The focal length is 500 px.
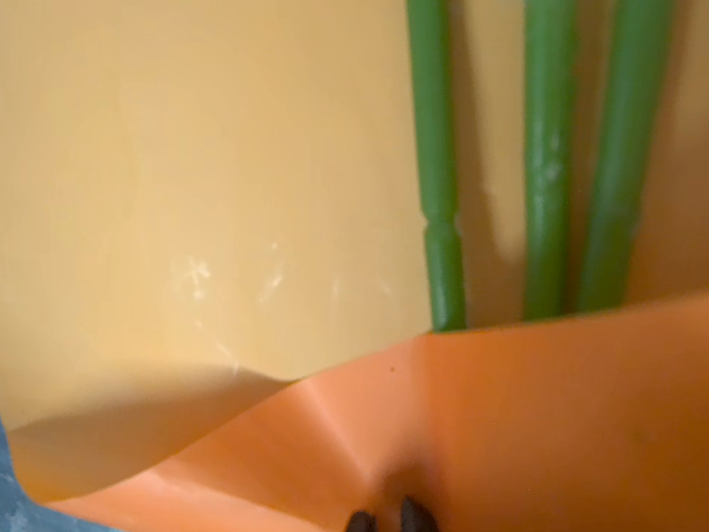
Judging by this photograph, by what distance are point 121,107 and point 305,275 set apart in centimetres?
4.3

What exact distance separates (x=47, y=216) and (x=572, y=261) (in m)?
0.11

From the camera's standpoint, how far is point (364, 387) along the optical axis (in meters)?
0.09

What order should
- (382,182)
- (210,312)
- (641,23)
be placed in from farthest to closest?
(210,312) > (382,182) > (641,23)

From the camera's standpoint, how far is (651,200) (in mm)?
58

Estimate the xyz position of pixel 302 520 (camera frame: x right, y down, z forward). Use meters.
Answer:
(-0.009, 0.046, 0.098)

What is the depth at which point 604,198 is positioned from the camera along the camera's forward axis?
6.0 cm

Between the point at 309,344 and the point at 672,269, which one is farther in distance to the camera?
the point at 309,344

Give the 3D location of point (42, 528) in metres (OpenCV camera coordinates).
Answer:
(-0.109, 0.087, 0.185)

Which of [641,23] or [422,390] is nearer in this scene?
[641,23]

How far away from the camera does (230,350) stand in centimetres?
10.1

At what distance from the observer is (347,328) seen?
3.39 inches

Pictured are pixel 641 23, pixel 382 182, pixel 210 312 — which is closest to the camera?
pixel 641 23

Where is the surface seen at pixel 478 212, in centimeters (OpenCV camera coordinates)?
(1.8, -0.7, 6.9)

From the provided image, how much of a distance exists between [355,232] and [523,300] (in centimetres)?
2.7

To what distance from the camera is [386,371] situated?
8.4cm

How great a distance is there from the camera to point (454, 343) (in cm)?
7.3

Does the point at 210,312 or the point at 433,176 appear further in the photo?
the point at 210,312

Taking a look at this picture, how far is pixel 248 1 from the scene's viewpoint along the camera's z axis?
2.83 inches

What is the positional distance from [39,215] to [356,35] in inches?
3.37

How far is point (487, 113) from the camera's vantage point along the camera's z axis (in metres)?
0.06

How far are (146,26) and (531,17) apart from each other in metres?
0.06

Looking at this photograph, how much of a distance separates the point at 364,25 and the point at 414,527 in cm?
7.4
